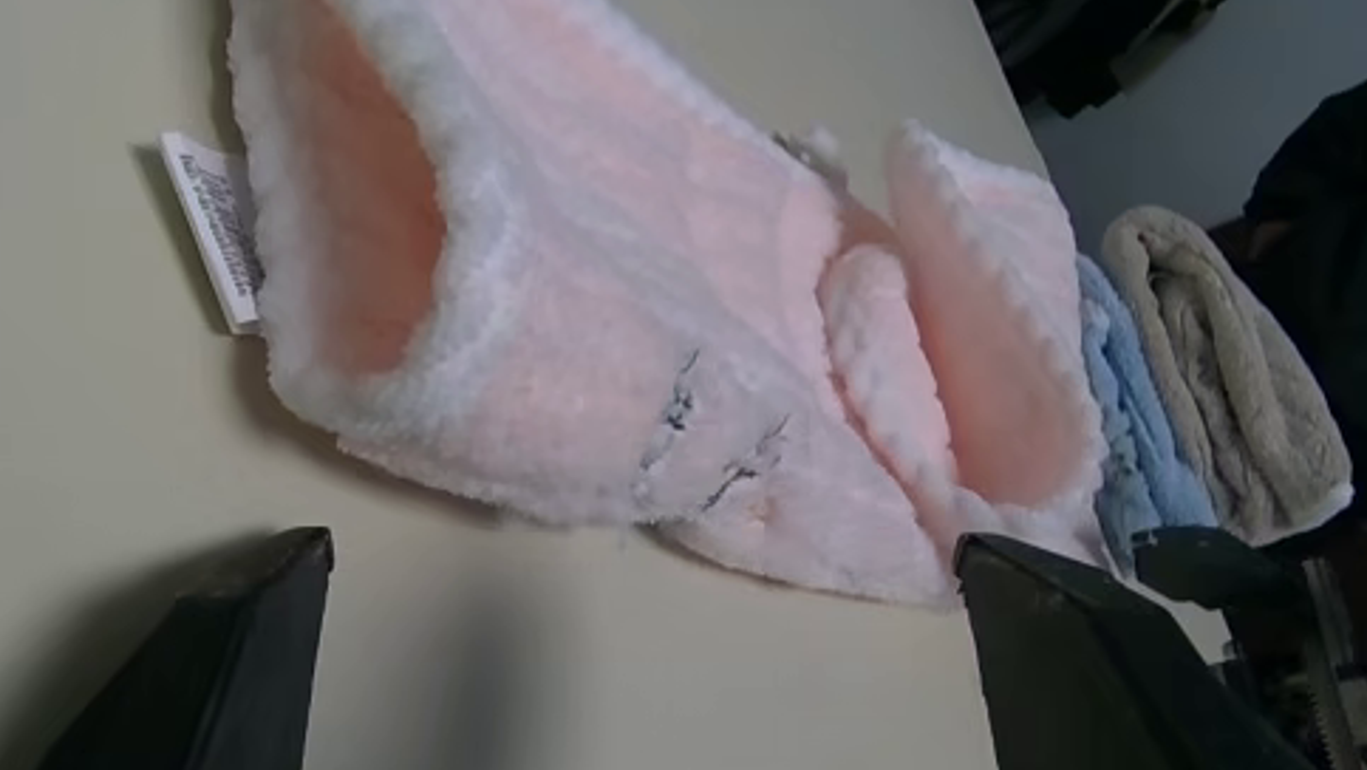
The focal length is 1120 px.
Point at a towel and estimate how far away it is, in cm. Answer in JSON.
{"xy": [1252, 420], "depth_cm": 51.3}
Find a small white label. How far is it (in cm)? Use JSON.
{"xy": [208, 179], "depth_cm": 13.4}
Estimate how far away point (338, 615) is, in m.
0.134
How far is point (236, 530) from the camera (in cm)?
12.7
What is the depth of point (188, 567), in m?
0.121
